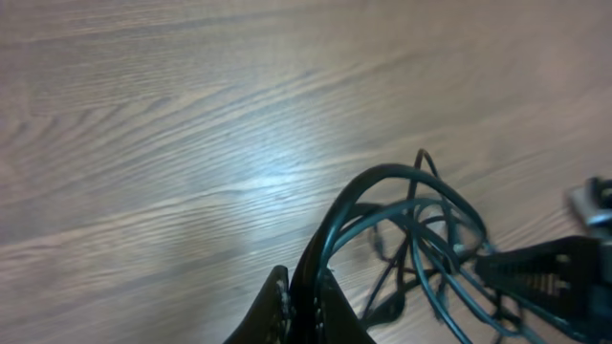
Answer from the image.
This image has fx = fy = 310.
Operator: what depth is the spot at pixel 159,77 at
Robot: 36.3 cm
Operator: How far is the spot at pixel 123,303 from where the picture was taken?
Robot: 32.0 cm
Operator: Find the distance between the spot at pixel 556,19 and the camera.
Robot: 53.5 cm
